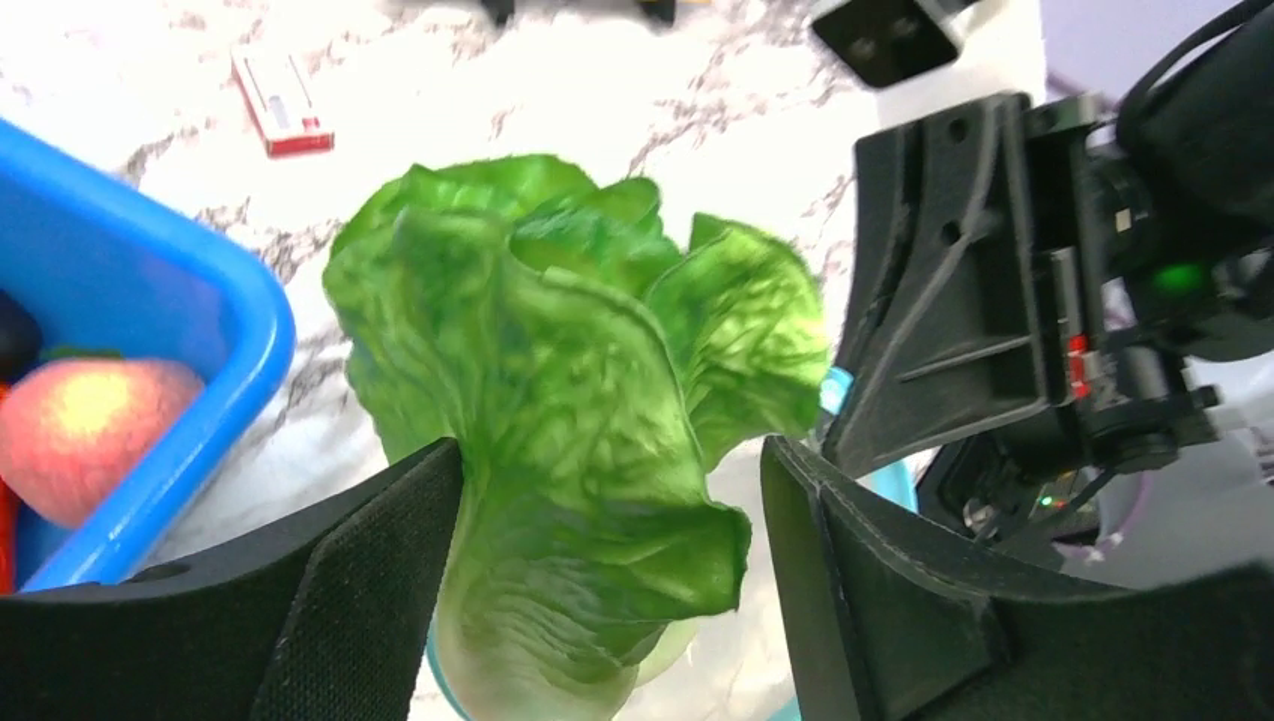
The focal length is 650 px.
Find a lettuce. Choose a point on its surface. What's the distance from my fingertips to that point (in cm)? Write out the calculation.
Where the fingertips would meet: pixel (610, 450), depth ≈ 14.9 cm
Lettuce: pixel (586, 349), depth ≈ 12.6 cm
Forward = object depth - fingertip depth = 12.6 - 14.9 = -2.3 cm
Right of the fingertips ≈ -0.4 cm
Down from the fingertips ≈ -2.2 cm
Distance = √(forward² + right² + down²) = √((-2.3)² + (-0.4)² + (-2.2)²) = 3.2 cm
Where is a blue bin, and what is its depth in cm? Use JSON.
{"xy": [134, 284], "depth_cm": 24.7}
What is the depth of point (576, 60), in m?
0.515
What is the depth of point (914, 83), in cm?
23.2
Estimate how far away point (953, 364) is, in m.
0.203
